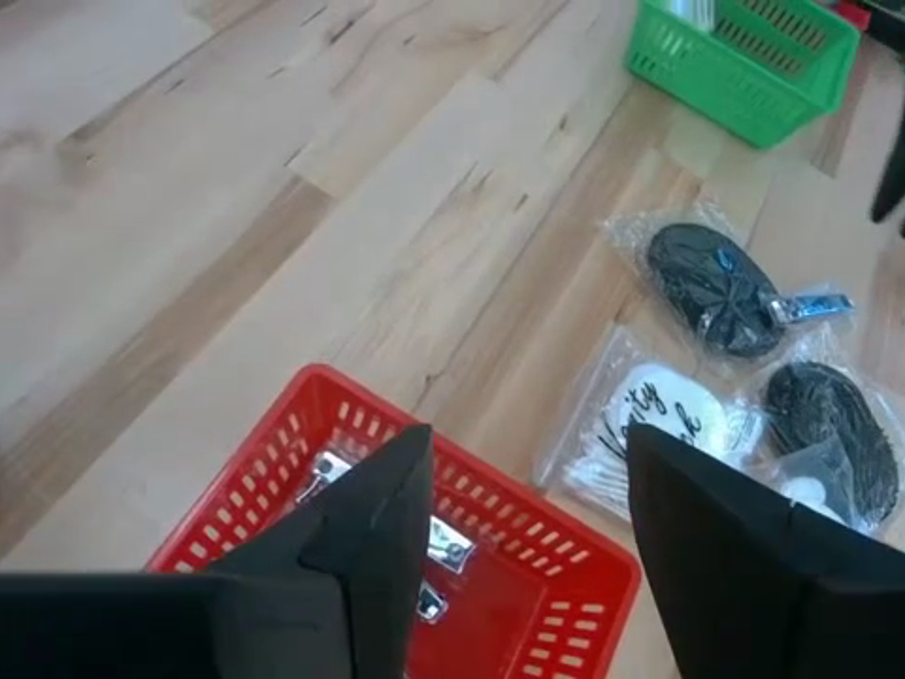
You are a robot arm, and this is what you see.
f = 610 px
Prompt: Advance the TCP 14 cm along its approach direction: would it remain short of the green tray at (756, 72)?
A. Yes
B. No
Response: A

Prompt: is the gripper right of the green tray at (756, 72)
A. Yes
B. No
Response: B

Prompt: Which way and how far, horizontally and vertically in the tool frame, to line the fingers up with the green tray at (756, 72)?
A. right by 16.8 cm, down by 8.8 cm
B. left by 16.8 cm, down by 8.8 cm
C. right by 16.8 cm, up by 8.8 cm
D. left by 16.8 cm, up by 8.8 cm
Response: C

